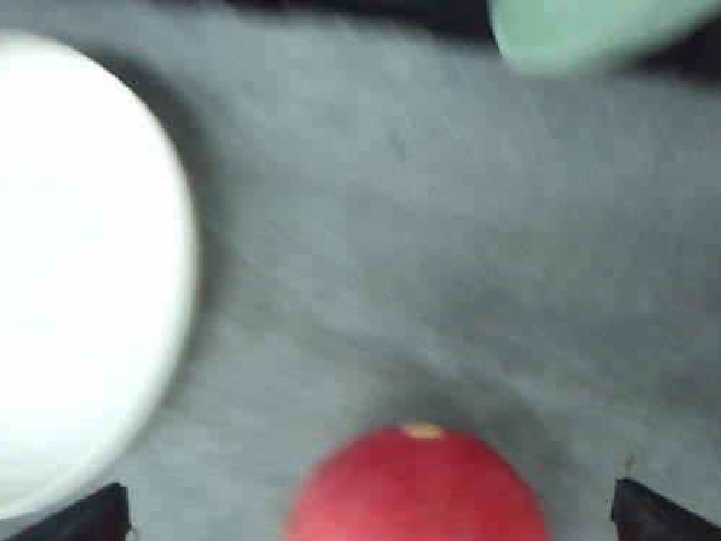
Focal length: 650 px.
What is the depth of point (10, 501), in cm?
26.6
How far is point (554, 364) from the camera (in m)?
0.227
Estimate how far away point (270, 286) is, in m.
0.262
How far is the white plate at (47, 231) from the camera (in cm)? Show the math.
Physical span ≈ 19.5 cm
Opposite edges: (44, 37), (49, 503)
Span in the image = √((49 − 44)² + (503 − 37)²) = 466 px
Distance = focal length × physical span / span in the image = 650 × 19.5 / 466 = 27.2 cm
